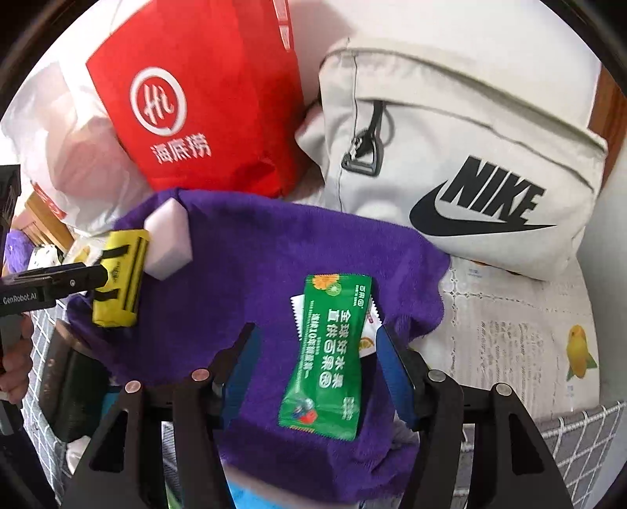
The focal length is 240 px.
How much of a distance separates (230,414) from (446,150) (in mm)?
199

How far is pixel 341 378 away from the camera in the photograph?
5.96 inches

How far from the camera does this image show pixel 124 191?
26.8cm

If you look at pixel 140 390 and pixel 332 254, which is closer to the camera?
pixel 140 390

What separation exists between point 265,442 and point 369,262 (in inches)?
6.35

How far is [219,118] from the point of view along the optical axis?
0.586 ft

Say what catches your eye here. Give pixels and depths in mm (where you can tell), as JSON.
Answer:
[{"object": "green snack packet", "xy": [333, 352], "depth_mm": 163}, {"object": "pouch", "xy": [118, 278], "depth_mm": 184}, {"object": "small white sachet", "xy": [370, 317], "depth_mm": 174}, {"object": "towel", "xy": [251, 266], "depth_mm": 221}, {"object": "fruit-print cloth", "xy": [529, 333]}, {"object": "grey Nike bag", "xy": [470, 157], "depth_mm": 139}]

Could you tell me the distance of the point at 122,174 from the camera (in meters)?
0.255

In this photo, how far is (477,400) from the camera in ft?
0.203

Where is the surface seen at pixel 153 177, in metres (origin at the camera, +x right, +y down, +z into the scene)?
(-0.235, -0.126, 0.267)

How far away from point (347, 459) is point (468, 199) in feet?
0.657

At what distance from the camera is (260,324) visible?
0.190m

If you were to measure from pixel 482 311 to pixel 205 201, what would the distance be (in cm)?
30.4

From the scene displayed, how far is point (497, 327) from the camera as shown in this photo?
0.166 metres

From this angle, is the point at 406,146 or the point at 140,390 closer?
the point at 140,390

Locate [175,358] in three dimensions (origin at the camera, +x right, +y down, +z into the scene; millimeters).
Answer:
(-127, 82, 175)

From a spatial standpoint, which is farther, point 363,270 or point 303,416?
point 363,270

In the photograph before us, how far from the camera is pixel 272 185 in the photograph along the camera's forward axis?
24.5cm
